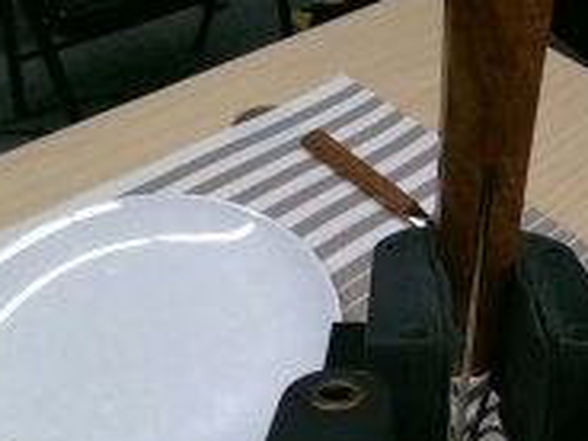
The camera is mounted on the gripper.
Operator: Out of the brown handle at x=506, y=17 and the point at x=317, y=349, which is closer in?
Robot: Looking at the brown handle at x=506, y=17 and the point at x=317, y=349, what sits nearer the lens is the brown handle at x=506, y=17.
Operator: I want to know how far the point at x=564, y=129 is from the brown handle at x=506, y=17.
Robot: From the point at x=564, y=129 to the brown handle at x=506, y=17 it is 45.1 centimeters.
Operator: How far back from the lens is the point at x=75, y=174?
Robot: The depth of the point at x=75, y=174 is 47.4 centimeters.
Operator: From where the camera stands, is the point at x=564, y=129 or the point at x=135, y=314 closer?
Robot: Weighing the point at x=564, y=129 against the point at x=135, y=314 for camera distance, the nearer is the point at x=135, y=314.
